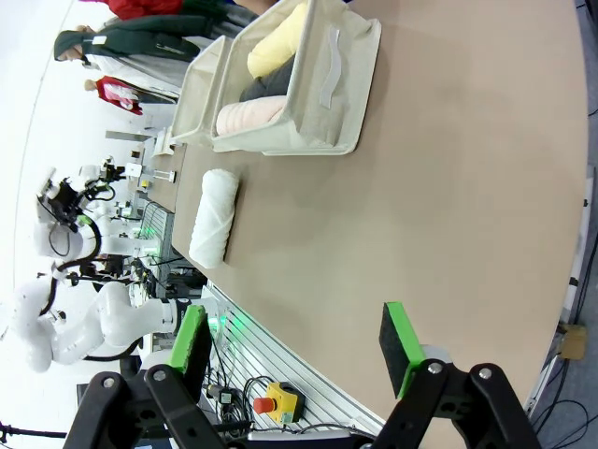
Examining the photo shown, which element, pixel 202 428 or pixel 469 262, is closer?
pixel 202 428

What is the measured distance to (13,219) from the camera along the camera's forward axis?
3.432 metres

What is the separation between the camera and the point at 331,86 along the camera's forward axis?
41.6 centimetres

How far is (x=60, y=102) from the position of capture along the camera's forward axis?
374.6 centimetres

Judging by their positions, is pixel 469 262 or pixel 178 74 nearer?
pixel 469 262

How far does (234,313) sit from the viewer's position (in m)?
1.030

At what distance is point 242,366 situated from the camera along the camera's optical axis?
3.139ft

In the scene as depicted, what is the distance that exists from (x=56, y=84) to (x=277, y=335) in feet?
17.097

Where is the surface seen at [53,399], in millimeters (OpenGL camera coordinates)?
(-2813, -1922, -2779)

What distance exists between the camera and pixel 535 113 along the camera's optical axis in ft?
0.829

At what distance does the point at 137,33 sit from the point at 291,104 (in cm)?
182.4

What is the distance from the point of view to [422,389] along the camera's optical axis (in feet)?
0.292

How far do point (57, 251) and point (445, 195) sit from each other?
888mm

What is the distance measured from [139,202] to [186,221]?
288.3cm

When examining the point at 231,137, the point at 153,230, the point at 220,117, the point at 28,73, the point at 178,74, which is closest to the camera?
the point at 231,137

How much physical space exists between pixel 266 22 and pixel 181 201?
0.769 m

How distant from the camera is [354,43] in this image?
1.411 ft

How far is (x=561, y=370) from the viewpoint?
833mm

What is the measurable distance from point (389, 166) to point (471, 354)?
23.8 centimetres

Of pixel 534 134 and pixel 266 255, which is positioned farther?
pixel 266 255

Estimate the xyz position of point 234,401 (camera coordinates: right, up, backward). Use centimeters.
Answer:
(-20.5, -52.8, -94.8)

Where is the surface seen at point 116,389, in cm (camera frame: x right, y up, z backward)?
(-5.8, -5.0, -8.7)

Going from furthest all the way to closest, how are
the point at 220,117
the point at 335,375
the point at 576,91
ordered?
the point at 220,117 → the point at 335,375 → the point at 576,91
